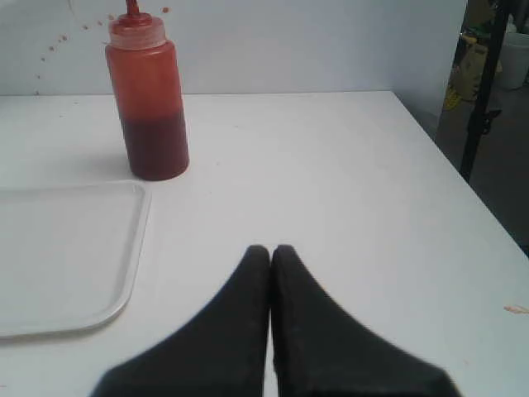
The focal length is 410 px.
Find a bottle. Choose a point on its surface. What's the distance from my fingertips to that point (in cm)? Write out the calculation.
Where the fingertips would meet: at (269, 296), depth ~ 12.0 cm
Bottle: at (140, 54), depth ~ 41.7 cm
Forward = object depth - fingertip depth = 41.7 - 12.0 = 29.7 cm
Right of the fingertips ~ -12.7 cm
Down from the fingertips ~ -16.4 cm
Distance = sqrt(forward**2 + right**2 + down**2) = sqrt(29.7**2 + (-12.7)**2 + (-16.4)**2) = 36.2 cm
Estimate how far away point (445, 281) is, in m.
0.349
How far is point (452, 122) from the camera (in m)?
2.519
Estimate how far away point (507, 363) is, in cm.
28.6
